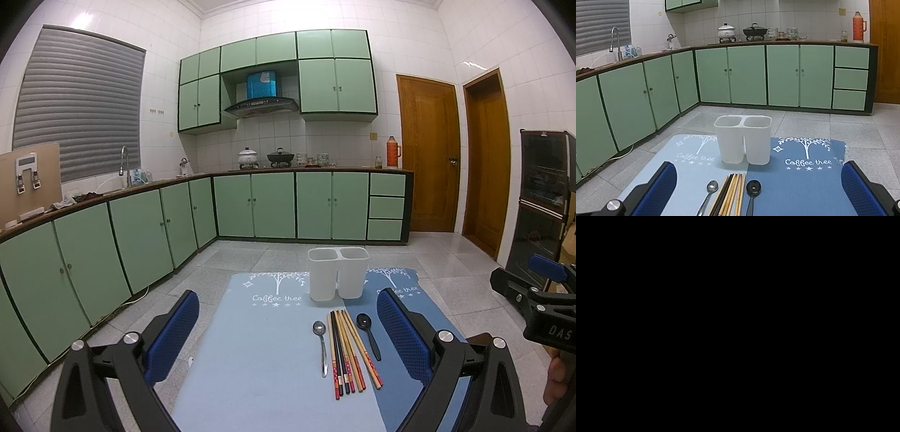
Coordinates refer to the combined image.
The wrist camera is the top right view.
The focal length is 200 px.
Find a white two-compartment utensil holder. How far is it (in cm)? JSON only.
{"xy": [743, 139], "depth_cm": 53.8}
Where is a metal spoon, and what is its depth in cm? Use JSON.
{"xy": [705, 201], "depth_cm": 41.2}
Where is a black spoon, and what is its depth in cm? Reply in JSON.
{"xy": [751, 200], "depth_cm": 41.7}
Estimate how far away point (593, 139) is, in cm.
114.6
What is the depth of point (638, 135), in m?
1.59
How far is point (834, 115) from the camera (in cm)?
209.9
